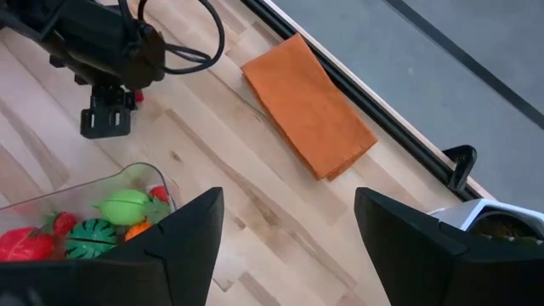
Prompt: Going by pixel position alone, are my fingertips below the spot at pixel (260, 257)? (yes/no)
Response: No.

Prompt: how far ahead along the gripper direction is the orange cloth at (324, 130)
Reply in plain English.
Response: Approximately 34.0 centimeters.

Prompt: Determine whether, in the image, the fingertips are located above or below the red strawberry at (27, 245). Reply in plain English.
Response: The fingertips appear above the red strawberry at (27, 245) in the image.

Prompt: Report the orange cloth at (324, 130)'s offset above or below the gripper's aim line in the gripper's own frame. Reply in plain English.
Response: It's 6.9 centimeters down.

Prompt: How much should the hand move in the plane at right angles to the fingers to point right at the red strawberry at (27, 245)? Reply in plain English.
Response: 32.3 centimeters left and 17.7 centimeters down, roughly.

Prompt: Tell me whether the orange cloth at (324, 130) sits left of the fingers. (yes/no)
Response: No

